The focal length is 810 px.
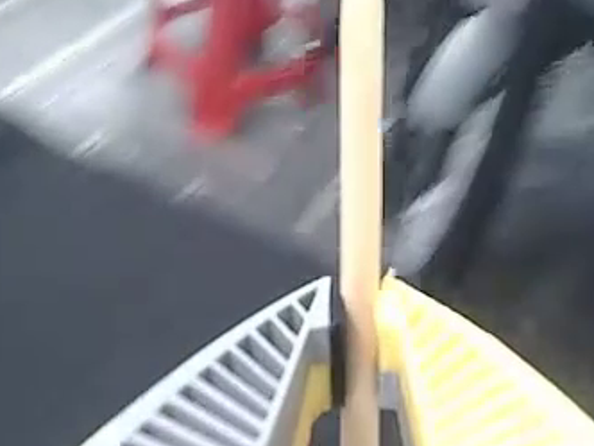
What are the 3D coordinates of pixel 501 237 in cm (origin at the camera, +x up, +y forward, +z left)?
(-1.2, 64.8, -16.5)

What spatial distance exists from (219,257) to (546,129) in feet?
0.819

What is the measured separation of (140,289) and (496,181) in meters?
0.272

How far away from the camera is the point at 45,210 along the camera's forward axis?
1.938 ft

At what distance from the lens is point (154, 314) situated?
54.0cm

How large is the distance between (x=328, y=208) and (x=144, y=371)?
1.106m

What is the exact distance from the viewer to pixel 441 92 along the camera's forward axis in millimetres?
843

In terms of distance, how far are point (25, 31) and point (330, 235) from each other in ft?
2.856

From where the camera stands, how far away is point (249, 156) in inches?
66.09

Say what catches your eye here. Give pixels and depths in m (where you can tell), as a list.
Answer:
- wooden chopstick [360,92]
- red stand [238,27]: 1.590 m

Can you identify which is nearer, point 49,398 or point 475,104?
point 49,398

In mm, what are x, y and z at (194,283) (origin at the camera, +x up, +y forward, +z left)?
(-40, 559, 68)

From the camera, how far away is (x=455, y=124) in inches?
32.60

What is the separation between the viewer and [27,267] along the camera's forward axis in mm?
556

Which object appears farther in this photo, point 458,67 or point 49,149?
point 458,67

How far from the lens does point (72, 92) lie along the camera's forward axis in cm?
175.0

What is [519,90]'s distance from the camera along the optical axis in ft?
1.767
